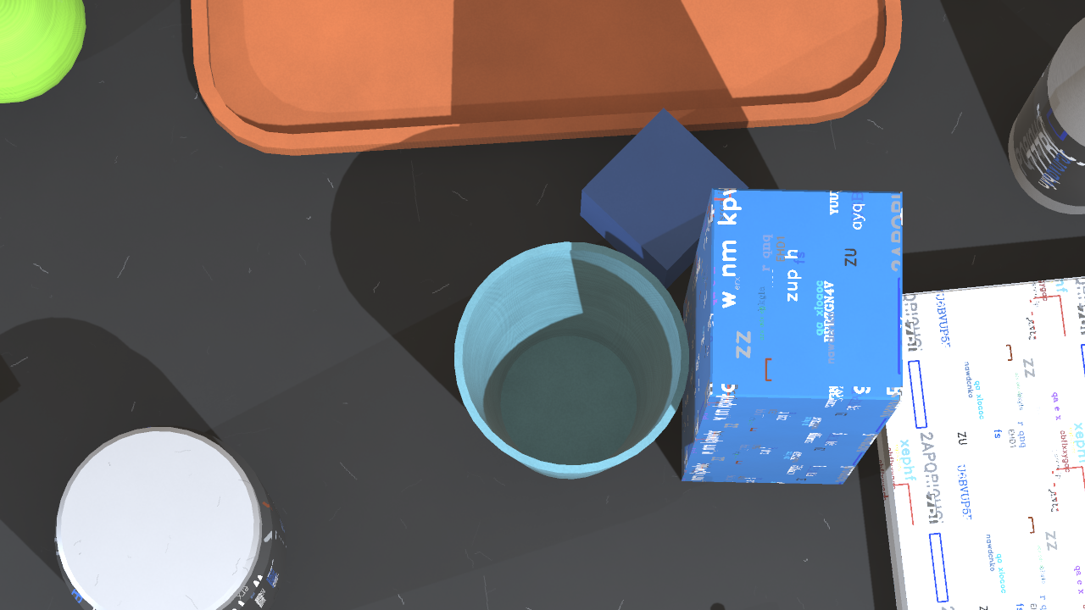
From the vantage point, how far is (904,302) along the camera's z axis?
4.108 ft

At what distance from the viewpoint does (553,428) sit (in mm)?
1273

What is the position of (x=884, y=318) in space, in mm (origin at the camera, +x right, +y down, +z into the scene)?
(115, 5, 1070)

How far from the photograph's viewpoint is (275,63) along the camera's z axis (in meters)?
1.303

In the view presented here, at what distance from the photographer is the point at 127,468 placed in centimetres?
117.8

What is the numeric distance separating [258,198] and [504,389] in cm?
12.8

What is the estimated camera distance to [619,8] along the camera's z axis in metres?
1.307

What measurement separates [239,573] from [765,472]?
21.4 cm

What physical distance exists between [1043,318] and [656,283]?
0.564 ft

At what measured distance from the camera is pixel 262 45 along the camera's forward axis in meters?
1.304

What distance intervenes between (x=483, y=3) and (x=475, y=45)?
0.018m

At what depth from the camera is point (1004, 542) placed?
4.049 feet

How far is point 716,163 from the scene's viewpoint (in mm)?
1251

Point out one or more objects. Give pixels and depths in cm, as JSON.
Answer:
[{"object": "cup", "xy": [571, 358], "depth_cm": 127.9}, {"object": "box", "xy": [792, 335], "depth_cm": 106.9}]

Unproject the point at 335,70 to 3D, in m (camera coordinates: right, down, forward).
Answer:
(-0.085, -0.096, 1.302)
